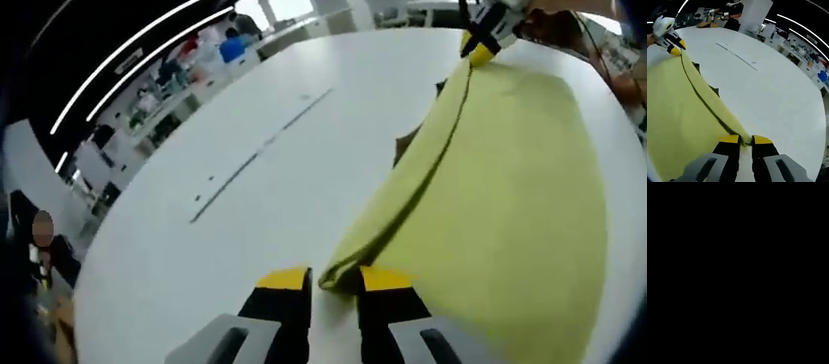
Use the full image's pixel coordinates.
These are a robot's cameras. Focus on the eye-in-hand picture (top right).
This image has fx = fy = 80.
Check whether the spot at (786, 91) lies at a greater depth than the spot at (719, 114). Return a boolean.

true

is the spot at (697, 144) behind the spot at (755, 127) depth-wise
Return a boolean.

false

The spot at (738, 143) is how far from the camera?

approx. 3.1 inches

Is the spot at (729, 133) less than 8 inches out from the lens? Return a boolean.

true

